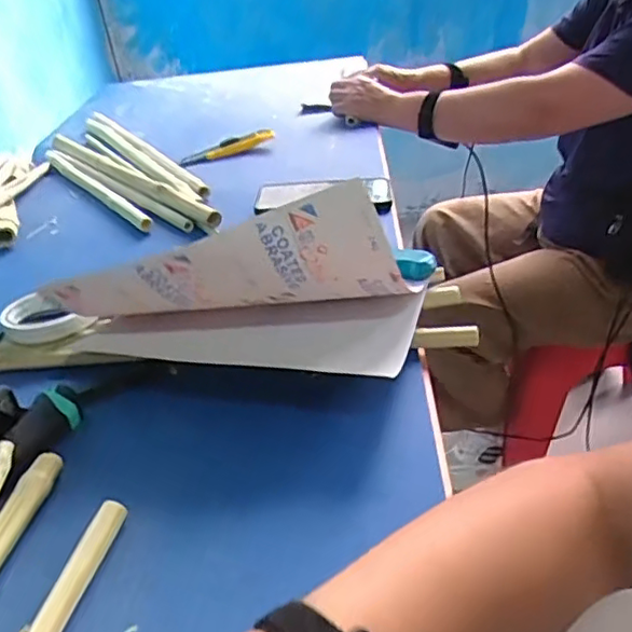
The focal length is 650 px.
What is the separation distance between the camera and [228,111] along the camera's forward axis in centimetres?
124.0

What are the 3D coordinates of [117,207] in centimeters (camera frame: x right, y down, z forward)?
(-25.5, -13.9, 83.8)

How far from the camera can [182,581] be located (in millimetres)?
387

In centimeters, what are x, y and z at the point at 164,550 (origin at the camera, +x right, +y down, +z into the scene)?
(-9.3, 14.3, 39.9)

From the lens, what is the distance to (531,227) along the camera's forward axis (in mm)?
1352

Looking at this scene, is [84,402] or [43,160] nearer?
[84,402]

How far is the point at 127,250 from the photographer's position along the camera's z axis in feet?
2.414

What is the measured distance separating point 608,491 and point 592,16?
1.034 metres

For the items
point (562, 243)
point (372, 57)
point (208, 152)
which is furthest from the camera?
point (372, 57)

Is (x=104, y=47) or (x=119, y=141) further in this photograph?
(x=104, y=47)

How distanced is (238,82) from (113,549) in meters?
1.143

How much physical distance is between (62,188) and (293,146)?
0.344 metres

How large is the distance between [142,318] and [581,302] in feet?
2.620

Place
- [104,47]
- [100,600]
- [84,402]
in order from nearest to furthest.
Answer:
1. [100,600]
2. [84,402]
3. [104,47]

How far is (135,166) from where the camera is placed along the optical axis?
0.929 metres

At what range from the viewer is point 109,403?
50.1cm

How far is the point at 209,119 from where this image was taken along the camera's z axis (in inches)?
48.48

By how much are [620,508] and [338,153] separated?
74.5cm

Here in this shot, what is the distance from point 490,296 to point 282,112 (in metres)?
0.492

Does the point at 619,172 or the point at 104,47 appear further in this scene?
the point at 104,47

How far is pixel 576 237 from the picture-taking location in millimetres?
1232

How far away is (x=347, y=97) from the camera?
1058mm

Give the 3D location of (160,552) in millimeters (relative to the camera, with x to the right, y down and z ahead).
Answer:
(-95, 144, 399)
